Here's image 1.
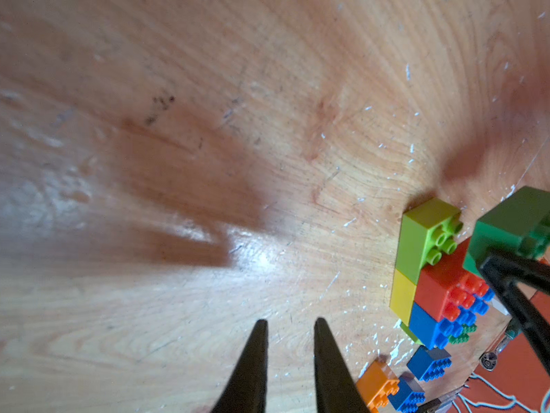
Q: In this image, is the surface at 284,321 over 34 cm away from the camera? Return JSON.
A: {"value": false}
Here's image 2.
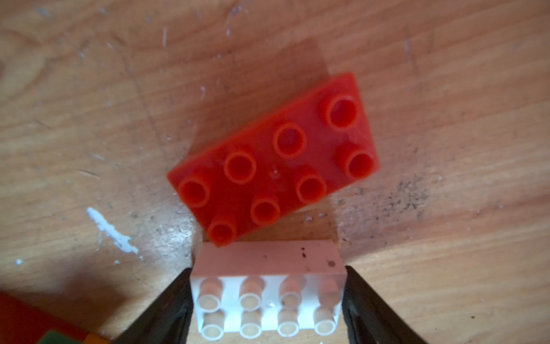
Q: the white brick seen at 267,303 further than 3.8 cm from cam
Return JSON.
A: {"value": true}
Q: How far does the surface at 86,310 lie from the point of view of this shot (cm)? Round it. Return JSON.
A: {"value_cm": 10}
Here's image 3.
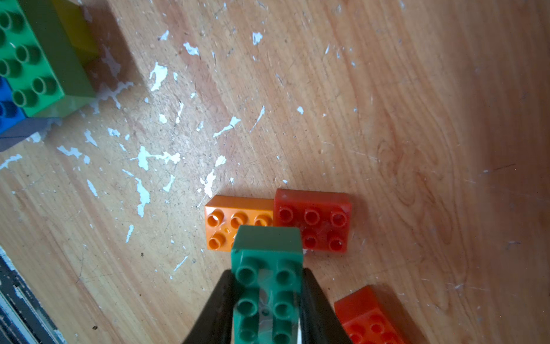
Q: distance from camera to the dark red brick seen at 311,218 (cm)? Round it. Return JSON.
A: {"value_cm": 13}
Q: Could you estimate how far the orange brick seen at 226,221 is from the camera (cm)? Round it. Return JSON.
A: {"value_cm": 14}
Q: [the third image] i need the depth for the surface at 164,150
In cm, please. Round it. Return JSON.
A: {"value_cm": 15}
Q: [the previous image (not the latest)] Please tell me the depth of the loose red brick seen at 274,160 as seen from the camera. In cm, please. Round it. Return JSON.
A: {"value_cm": 6}
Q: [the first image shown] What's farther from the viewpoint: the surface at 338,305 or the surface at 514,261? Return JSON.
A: {"value": "surface at 338,305"}
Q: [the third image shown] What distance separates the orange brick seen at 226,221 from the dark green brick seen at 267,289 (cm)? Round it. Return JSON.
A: {"value_cm": 6}
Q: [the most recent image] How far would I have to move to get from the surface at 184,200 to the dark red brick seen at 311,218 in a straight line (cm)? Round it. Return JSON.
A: {"value_cm": 10}
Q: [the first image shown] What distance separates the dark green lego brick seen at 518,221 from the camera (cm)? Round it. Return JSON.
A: {"value_cm": 12}
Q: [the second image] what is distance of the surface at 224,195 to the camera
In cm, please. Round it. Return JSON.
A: {"value_cm": 6}
